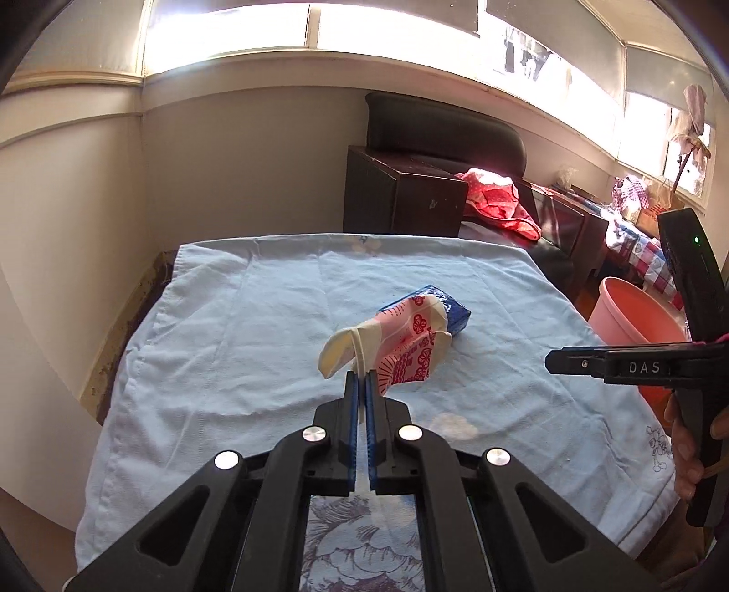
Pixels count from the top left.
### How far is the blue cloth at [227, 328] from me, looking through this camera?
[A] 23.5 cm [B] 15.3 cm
A

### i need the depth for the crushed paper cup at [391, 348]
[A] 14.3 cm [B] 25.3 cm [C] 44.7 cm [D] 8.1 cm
A

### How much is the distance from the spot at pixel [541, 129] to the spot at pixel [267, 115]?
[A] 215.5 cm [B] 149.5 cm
B

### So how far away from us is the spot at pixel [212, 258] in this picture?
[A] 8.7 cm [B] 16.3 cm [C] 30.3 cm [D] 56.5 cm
C

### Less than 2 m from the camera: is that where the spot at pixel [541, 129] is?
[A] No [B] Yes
B

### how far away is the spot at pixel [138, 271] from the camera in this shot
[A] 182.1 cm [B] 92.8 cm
B

